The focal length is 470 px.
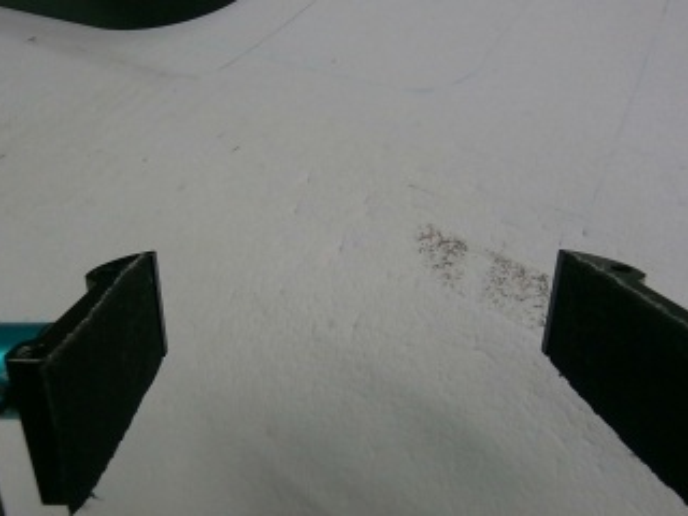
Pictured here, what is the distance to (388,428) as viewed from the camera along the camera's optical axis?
131 mm

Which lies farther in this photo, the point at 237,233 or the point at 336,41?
the point at 336,41

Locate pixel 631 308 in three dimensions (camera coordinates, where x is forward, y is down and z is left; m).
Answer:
(0.080, 0.008, -0.047)

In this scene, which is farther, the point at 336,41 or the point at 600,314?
the point at 336,41

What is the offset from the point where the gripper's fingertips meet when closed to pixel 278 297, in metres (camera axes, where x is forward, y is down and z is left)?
(0.048, 0.007, 0.022)

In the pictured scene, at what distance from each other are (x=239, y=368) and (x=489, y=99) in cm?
17.2

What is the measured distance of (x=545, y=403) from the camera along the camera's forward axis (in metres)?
0.134

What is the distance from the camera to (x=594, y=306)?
8.8cm

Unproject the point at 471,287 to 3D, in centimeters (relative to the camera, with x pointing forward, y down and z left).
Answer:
(16.0, 1.0, -4.2)

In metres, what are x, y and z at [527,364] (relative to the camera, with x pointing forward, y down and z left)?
(0.141, 0.031, -0.053)

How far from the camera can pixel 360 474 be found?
123mm

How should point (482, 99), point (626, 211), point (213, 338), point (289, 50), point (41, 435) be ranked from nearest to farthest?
point (41, 435), point (213, 338), point (626, 211), point (482, 99), point (289, 50)

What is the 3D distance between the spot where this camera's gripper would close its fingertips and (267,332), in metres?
0.050

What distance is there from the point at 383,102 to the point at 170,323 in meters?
0.149

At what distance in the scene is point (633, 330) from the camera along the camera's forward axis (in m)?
0.079

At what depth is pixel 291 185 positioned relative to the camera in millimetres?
197

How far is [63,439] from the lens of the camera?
0.060 m

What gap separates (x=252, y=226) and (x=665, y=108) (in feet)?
0.613

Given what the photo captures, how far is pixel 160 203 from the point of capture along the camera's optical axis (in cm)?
19.5

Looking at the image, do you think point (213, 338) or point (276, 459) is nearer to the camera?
point (276, 459)

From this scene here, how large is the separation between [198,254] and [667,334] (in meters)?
0.145

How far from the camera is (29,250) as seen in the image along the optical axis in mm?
181

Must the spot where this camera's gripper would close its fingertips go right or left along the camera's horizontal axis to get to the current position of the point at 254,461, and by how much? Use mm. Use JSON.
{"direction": "left", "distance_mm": 24}

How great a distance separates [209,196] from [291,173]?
3.7 centimetres

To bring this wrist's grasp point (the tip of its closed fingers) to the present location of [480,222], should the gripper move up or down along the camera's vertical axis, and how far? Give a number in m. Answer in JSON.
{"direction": "up", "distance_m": 0.020}

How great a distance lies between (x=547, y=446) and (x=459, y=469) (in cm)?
2.4

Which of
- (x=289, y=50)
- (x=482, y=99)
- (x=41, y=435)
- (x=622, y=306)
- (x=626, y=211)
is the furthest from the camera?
(x=289, y=50)
